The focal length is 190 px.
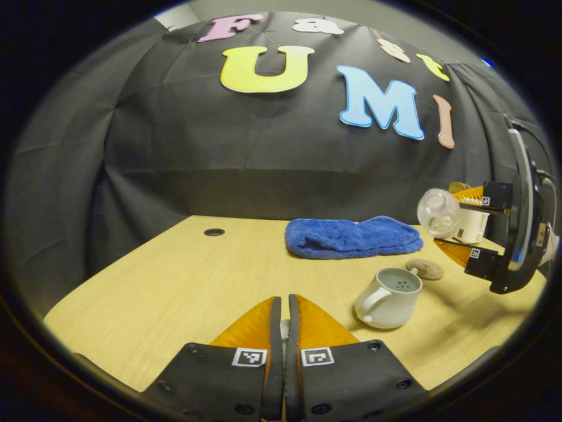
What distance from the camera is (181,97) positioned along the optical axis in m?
0.460

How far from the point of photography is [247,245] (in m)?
0.432

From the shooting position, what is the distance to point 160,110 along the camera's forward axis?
457mm

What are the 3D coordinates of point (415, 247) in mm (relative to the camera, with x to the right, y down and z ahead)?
(357, 107, 393)

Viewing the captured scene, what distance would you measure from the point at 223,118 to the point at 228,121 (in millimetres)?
21

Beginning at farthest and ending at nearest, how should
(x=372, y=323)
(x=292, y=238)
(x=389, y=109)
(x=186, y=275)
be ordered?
1. (x=389, y=109)
2. (x=292, y=238)
3. (x=186, y=275)
4. (x=372, y=323)

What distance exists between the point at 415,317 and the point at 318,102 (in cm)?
70.4

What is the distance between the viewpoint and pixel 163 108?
0.457 metres

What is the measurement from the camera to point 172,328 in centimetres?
15.5

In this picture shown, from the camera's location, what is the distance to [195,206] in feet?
2.034

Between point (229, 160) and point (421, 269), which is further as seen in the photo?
point (229, 160)

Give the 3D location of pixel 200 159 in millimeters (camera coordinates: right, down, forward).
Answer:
(-262, -193, 550)

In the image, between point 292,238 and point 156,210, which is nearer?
point 292,238

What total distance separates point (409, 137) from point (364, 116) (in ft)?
0.701

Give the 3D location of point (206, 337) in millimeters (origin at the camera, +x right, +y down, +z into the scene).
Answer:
(-86, 163, 154)

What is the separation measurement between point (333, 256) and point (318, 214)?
0.273 metres

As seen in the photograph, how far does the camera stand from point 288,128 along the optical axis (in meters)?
0.560

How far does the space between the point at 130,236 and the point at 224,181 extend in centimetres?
48.1

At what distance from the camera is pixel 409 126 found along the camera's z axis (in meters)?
0.543

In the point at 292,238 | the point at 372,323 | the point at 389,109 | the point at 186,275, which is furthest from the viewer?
the point at 389,109

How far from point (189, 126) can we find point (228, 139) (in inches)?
5.83

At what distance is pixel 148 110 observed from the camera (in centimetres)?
44.5
